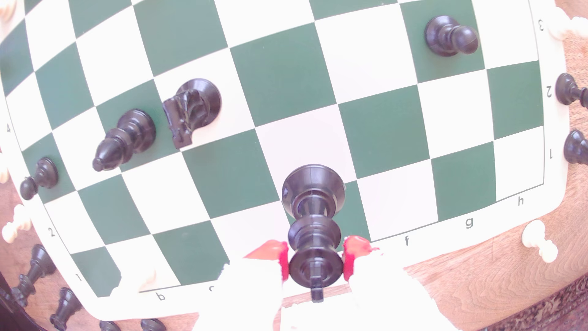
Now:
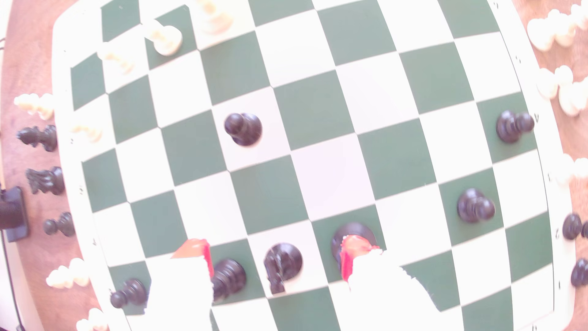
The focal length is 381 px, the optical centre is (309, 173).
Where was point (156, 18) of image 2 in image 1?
out of view
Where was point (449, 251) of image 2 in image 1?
[414, 88]
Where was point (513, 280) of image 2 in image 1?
[496, 137]
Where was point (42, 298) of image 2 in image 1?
out of view
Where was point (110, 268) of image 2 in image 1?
[23, 153]
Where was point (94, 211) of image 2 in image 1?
[6, 95]
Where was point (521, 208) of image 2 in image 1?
[506, 52]
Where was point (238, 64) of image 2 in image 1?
out of view
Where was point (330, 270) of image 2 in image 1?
[257, 108]
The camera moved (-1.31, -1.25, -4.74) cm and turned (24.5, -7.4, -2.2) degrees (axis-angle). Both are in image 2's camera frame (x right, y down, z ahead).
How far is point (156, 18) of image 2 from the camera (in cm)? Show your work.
In image 1: out of view, so can't triangulate
Depth ≈ 21.3 cm
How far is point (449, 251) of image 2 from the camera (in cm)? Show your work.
In image 1: (414, 88)
Lens distortion: too large to triangulate
Depth ≈ 19.9 cm
